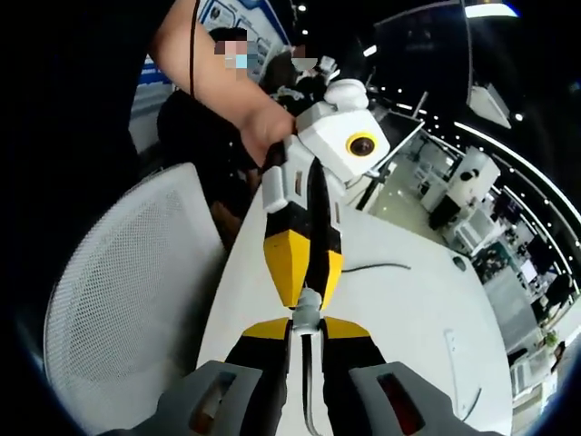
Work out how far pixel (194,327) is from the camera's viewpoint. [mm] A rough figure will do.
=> 248 millimeters
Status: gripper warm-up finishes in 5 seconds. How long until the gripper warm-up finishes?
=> 5 seconds
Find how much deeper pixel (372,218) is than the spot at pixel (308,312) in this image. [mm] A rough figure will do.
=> 545 millimeters
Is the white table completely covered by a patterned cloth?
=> No, the white tabletop is mostly bare.
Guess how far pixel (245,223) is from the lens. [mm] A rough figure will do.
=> 420 millimeters
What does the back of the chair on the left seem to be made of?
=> Mesh
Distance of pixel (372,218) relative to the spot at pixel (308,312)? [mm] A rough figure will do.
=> 608 millimeters
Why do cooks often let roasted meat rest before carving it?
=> Resting helps the meat hold on to its juices when it is cut.
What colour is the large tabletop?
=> White
